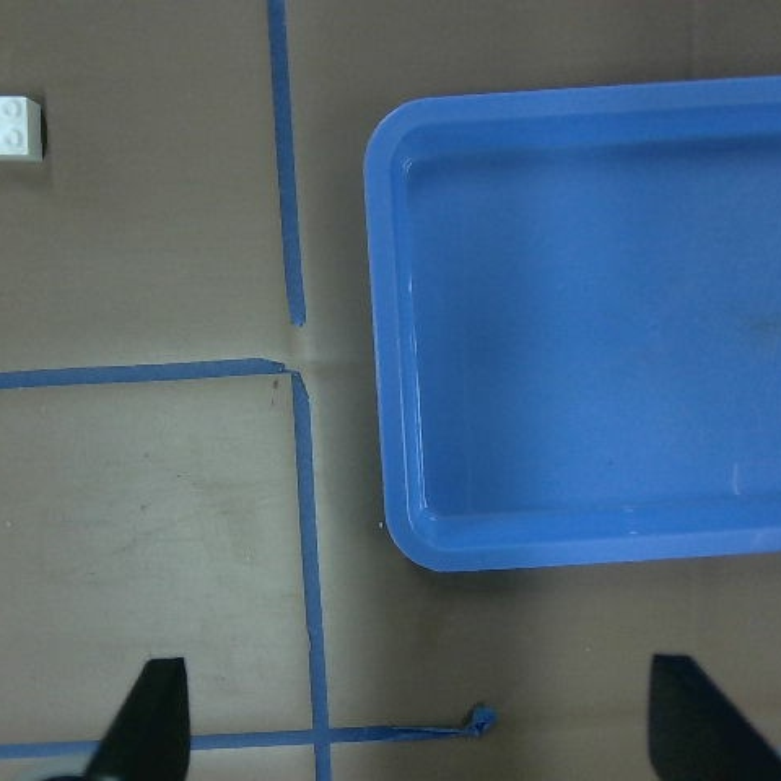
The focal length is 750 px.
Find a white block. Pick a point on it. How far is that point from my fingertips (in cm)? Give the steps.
Where the fingertips would meet: pixel (422, 664), depth ≈ 16.0 cm
White block: pixel (4, 121), depth ≈ 41.5 cm
Ahead = object depth - fingertip depth = 41.5 - 16.0 = 25.5 cm
Right of the fingertips ≈ -21.0 cm
Down from the fingertips ≈ -20.8 cm
Straight-line distance = √(ahead² + right² + down²) = √(25.5² + (-21.0)² + (-20.8)²) = 39.0 cm
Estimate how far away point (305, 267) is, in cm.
44.5
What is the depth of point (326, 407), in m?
0.454
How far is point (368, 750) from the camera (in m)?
0.480
